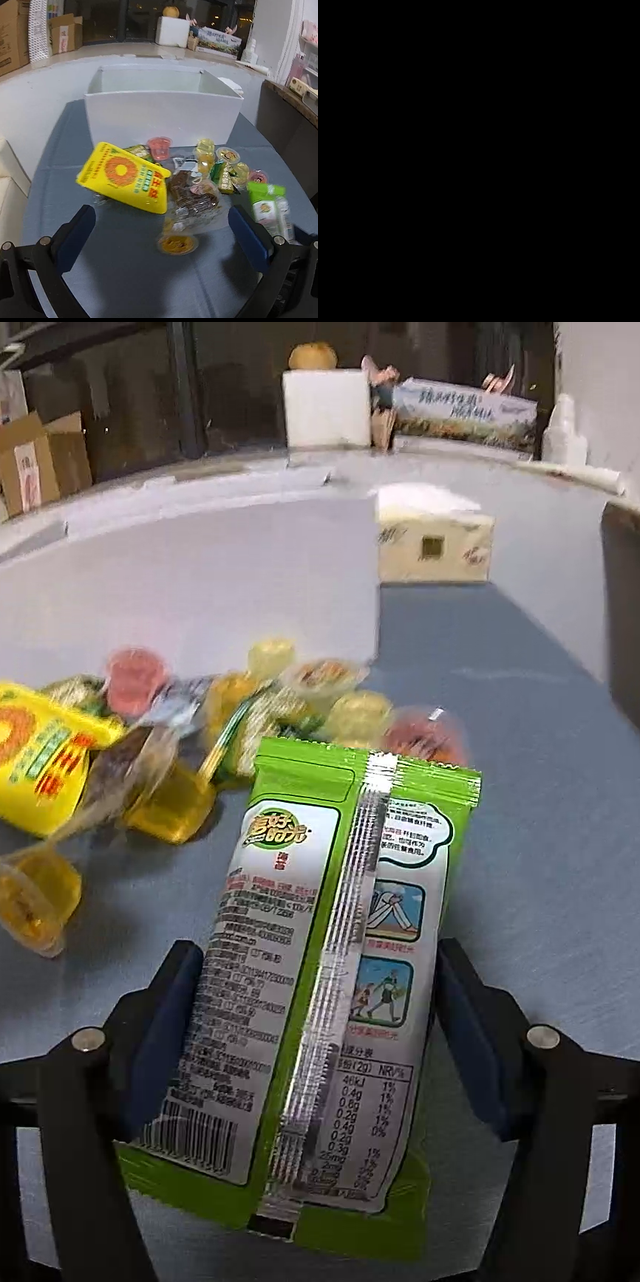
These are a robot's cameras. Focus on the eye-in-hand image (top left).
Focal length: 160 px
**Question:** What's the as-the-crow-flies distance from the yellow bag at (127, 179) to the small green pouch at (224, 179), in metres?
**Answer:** Around 0.149 metres.

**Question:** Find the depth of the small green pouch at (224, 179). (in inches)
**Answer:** The depth is 9.6 inches.

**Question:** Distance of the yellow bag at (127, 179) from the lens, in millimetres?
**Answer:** I'd say 221 millimetres.

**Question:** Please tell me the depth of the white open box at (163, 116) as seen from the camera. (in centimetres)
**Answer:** Roughly 26.7 centimetres from the viewpoint.

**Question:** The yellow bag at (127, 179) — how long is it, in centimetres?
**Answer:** I make the yellow bag at (127, 179) about 12.8 centimetres.

